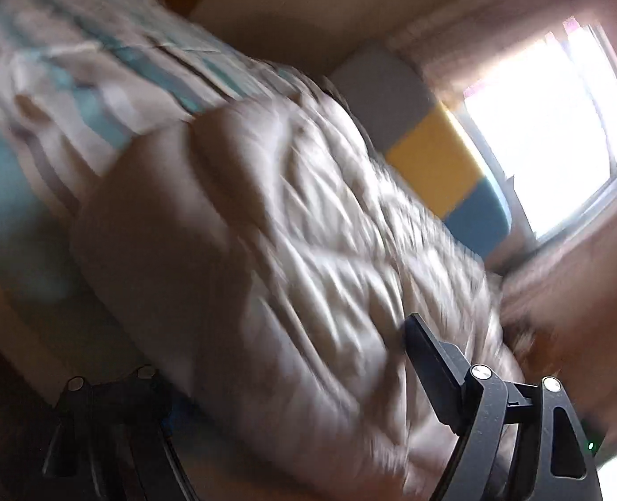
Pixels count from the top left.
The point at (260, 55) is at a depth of 45.5 inches.
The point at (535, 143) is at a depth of 43.6 inches.
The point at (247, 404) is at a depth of 2.5 inches.
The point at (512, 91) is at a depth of 39.4 inches.
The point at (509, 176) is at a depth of 49.8 inches.
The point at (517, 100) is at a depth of 40.1 inches.
